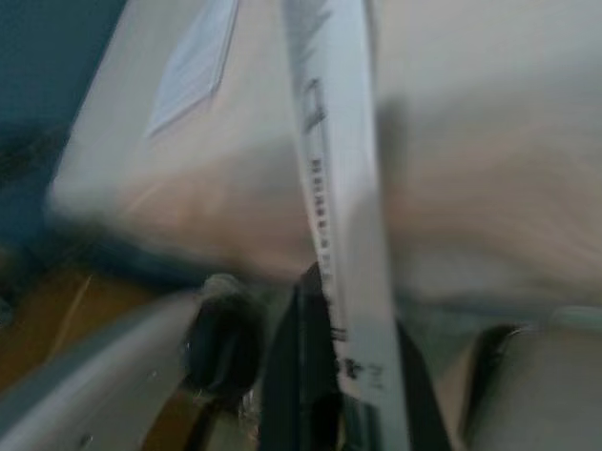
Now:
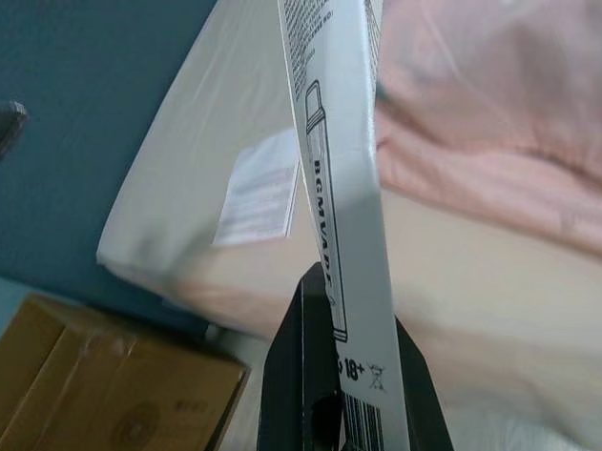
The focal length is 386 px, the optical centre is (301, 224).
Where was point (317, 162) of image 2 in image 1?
on the gripper
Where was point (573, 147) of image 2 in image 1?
out of view
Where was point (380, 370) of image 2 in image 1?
on the gripper
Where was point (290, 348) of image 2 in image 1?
on the gripper
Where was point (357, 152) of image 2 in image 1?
on the gripper
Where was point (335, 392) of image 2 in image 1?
on the gripper
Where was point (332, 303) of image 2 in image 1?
on the gripper
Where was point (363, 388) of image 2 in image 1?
on the gripper
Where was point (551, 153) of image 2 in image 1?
out of view
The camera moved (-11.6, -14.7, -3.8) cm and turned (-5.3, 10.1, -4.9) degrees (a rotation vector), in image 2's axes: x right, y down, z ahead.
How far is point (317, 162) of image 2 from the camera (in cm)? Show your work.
Match in image 1: it moves with the camera, so can't triangulate
Depth by eye ≈ 6.8 cm
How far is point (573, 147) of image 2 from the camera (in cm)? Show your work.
Match in image 1: out of view, so can't triangulate
Depth by eye ≈ 23.8 cm
